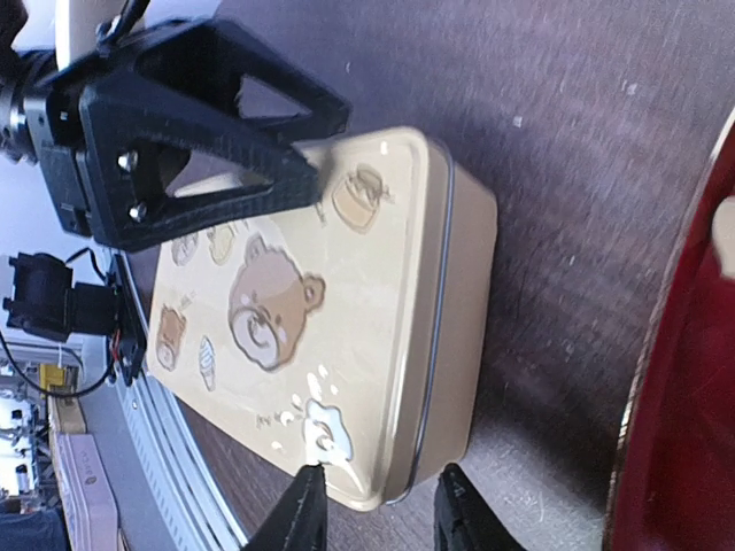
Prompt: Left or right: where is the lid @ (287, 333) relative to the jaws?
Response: left

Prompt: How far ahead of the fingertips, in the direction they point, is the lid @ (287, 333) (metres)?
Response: 0.049

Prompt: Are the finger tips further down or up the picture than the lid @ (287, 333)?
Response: down

